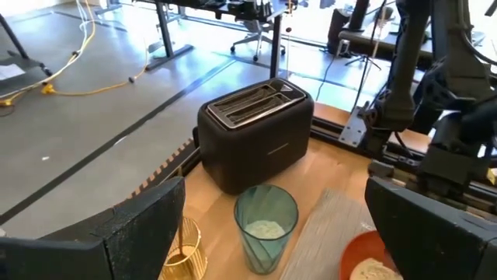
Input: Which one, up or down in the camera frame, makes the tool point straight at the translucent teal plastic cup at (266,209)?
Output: Down
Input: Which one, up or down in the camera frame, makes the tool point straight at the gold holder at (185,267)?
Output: Down
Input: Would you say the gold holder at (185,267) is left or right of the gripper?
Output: Left
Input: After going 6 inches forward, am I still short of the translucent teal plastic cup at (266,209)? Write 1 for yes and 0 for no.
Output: 1
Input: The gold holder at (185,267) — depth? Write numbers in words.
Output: Fifteen inches
